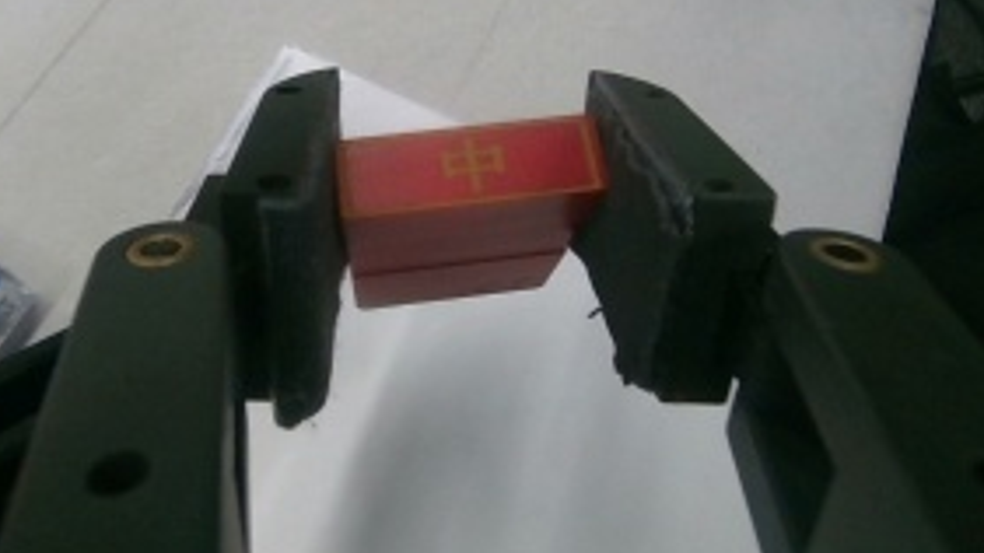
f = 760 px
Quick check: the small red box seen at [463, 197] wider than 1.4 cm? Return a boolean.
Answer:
True
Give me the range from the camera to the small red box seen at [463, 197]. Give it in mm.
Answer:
99
